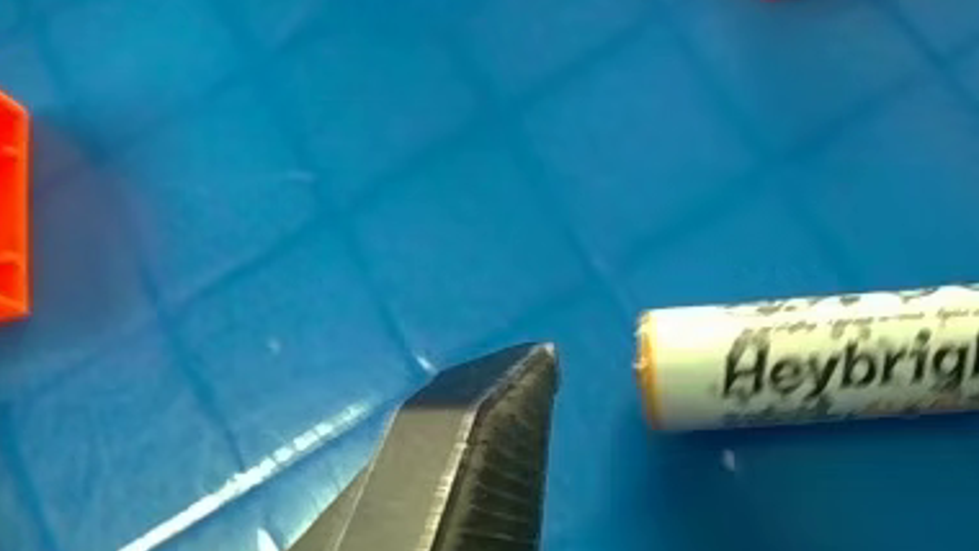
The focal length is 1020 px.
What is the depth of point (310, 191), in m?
0.14
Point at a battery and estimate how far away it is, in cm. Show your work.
Pixel: (951, 346)
Endpoints: (863, 295), (873, 416)
Apparent size = √((873 − 863)² + (416 − 295)²) = 121 px
Actual size ≈ 1.3 cm
Depth = focal length × actual size ÷ apparent size = 1020 × 1.3 ÷ 121 = 11.0 cm
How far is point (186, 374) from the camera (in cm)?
13.0
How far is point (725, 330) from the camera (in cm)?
11.0
